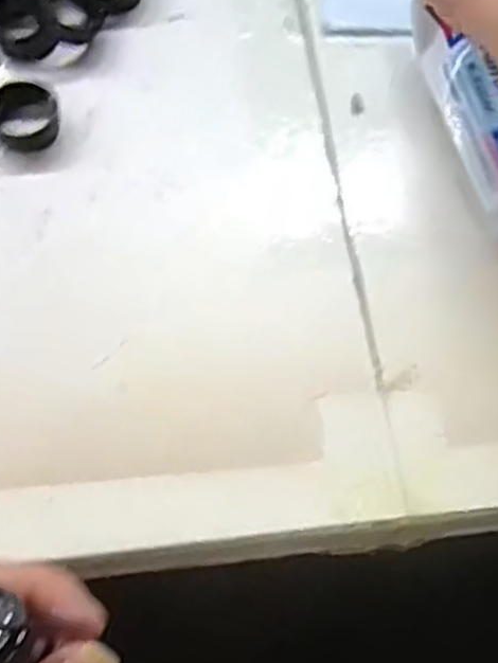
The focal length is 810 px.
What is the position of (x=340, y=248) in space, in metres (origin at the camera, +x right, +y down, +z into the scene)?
(0.035, -0.031, 0.316)

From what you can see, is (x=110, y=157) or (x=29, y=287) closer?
(x=29, y=287)

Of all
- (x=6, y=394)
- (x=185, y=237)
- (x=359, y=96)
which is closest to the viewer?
(x=6, y=394)

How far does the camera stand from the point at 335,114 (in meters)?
0.347

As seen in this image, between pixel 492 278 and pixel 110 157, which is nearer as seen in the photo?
pixel 492 278

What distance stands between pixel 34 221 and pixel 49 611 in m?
0.160

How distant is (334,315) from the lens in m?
0.303

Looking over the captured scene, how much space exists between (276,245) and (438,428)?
0.307 ft

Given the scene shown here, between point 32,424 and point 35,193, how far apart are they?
0.097m

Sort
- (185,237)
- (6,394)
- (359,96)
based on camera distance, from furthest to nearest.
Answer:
(359,96)
(185,237)
(6,394)

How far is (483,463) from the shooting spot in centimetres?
27.7

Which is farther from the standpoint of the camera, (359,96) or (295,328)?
(359,96)

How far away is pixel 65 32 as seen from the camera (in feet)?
1.171

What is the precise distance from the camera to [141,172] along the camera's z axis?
1.080 ft

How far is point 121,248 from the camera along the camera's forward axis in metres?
0.312

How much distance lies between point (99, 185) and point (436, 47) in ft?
0.483

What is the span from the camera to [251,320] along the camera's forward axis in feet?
0.987

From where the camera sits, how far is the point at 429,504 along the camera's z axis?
0.269m

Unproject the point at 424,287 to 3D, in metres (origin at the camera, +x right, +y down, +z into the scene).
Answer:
(0.065, -0.016, 0.304)

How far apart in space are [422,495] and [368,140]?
15.0 cm

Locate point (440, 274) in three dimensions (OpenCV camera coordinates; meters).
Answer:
(0.071, -0.020, 0.306)

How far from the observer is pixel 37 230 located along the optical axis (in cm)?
31.4

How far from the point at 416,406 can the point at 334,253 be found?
0.224 ft
